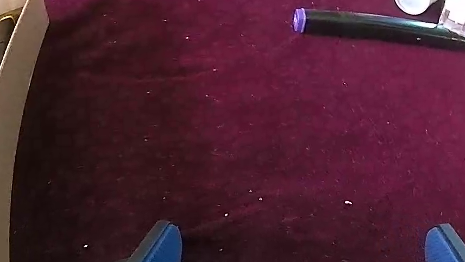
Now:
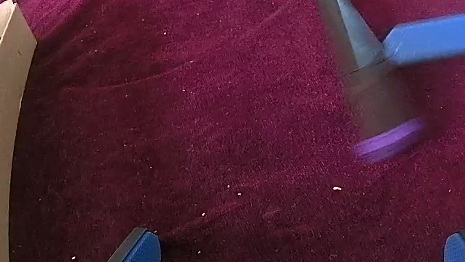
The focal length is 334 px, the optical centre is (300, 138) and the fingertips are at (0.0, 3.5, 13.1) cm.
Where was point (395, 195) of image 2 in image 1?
[397, 214]
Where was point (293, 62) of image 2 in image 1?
[312, 84]
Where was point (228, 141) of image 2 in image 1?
[251, 149]
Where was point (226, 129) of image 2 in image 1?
[250, 138]
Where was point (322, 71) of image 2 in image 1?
[338, 96]
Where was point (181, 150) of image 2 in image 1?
[205, 152]
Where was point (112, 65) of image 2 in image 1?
[134, 59]
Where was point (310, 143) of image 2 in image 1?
[326, 161]
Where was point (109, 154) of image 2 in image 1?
[129, 146]
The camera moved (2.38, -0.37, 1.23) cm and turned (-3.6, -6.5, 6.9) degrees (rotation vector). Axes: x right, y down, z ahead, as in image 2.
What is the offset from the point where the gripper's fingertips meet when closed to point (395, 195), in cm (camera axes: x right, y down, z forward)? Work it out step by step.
Same point in image 1: (397, 214)
Lens distortion: small
With the camera's turn undone = (397, 214) rotated by (3.6, 6.5, -6.9) degrees = (446, 180)
Parallax in x = 446 - 395 = 51 px
Pixels from centre = 446 - 300 = 146 px
Depth = (focal length × move right - pixels from centre × move ahead) / parallax = (334 × 2.38 - 146 × 1.23) / 51 = (794.92 - 179.58) / 51 = 615.34 / 51 = 12.1 cm
Right of the camera ≈ 3.6 cm
Down from the camera ≈ 2.2 cm
From the fingertips = (right, down, depth) - fingertips = (3.6, 2.2, 12.1) - (0.0, 3.5, 13.1) = (3.6, -1.3, -1.0) cm
Would closing now pinch that exact spot? maybe
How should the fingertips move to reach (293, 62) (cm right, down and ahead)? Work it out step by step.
Same point in image 1: (312, 84)
Lens distortion: small
With the camera's turn undone = (312, 84) rotated by (3.6, 6.5, -6.9) degrees = (343, 58)
Parallax in x = 343 - 293 = 50 px
Pixels from centre = 343 - 300 = 43 px
Depth = (focal length × move right - pixels from centre × move ahead) / parallax = (334 × 2.38 - 43 × 1.23) / 50 = (794.92 - 52.89) / 50 = 742.03 / 50 = 14.8 cm
Right of the camera = (x - centre x) × depth / focal length = (293 - 300) × 14.8 / 334 = -0.3 cm
Down from the camera = (y - centre y) × depth / focal length = (62 - 138) × 14.8 / 334 = -3.4 cm
From the fingertips = (right, down, depth) - fingertips = (-0.3, -3.4, 14.8) - (0.0, 3.5, 13.1) = (-0.3, -6.9, 1.7) cm
Would closing now pinch that exact spot? no
